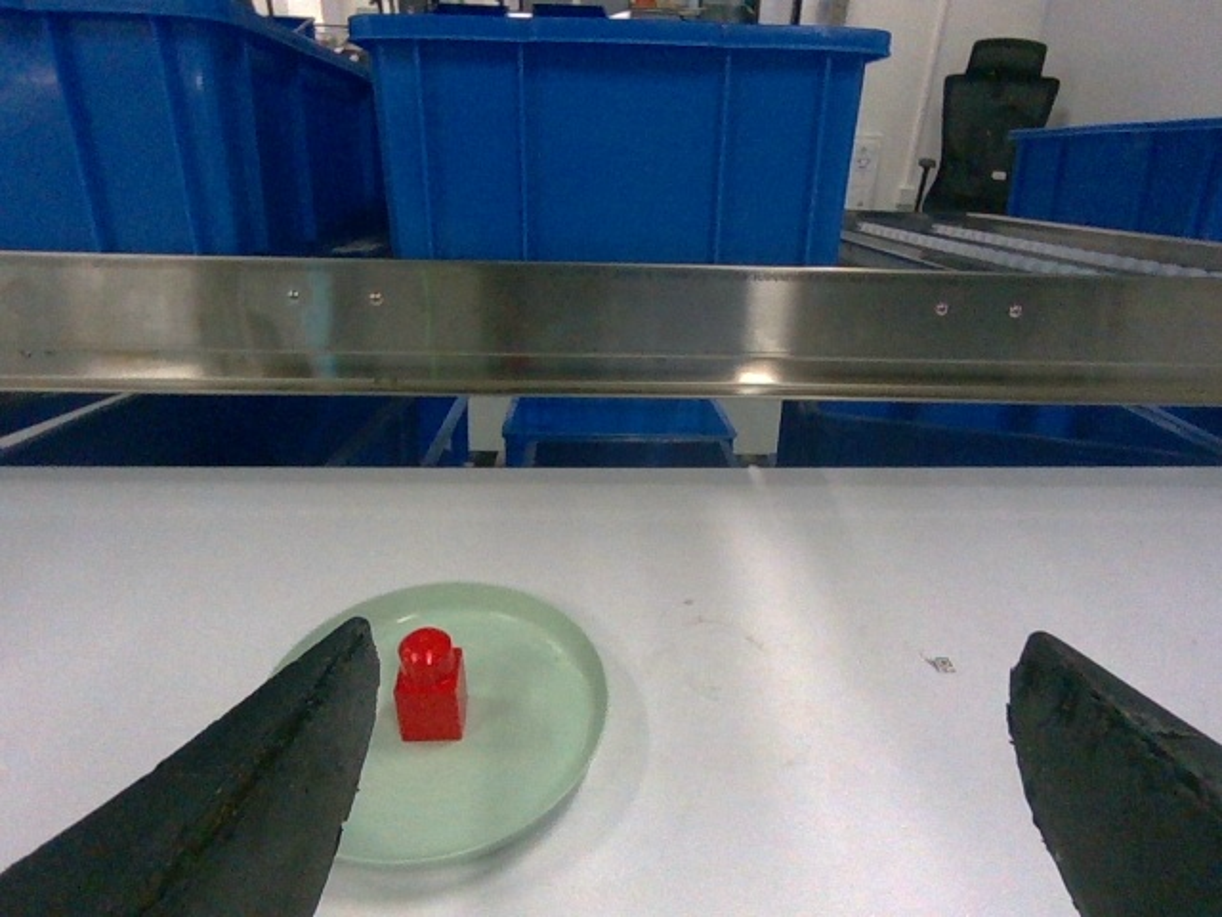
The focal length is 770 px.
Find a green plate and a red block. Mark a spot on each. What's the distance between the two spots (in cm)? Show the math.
Green plate: at (434, 801), depth ~ 36.6 cm
Red block: at (430, 686), depth ~ 37.8 cm
Difference across the image ~ 5.2 cm
Depth difference = 37.8 - 36.6 = 1.2 cm
Distance = sqrt(difference across the image**2 + depth difference**2) = sqrt(5.2**2 + 1.2**2) = 5.3 cm
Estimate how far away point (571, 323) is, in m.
0.545
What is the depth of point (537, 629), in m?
0.464
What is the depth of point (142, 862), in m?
0.062
